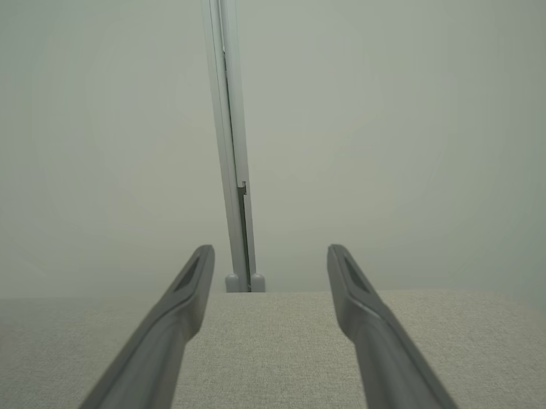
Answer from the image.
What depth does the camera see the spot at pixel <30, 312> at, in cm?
42.5 cm, roughly.
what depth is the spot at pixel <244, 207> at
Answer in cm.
Close to 72.3 cm.
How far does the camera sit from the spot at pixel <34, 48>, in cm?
The camera is 65.8 cm from the spot at pixel <34, 48>.
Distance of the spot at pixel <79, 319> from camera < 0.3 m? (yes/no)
No
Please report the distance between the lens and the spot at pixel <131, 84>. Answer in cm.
It's roughly 66.8 cm from the lens.
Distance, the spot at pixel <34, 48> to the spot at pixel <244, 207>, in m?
It's about 0.628 m.
